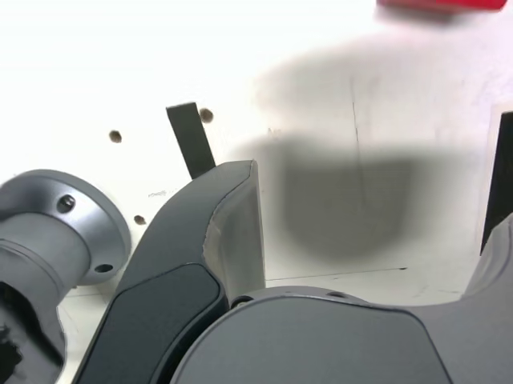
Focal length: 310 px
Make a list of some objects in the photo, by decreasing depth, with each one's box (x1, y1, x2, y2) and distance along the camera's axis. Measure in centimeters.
black strip: [482, 112, 513, 250], 20.0 cm
black strip: [167, 102, 216, 179], 19.4 cm

